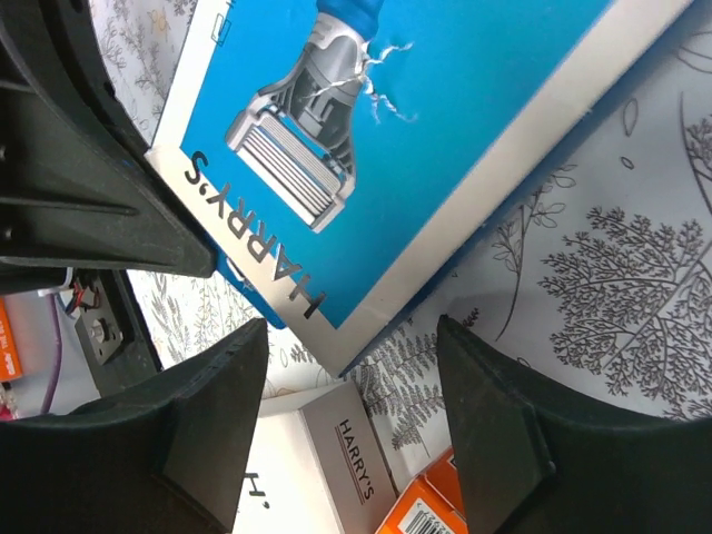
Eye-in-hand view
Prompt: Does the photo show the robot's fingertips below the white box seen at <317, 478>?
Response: no

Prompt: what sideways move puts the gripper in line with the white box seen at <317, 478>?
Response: left: 13 mm

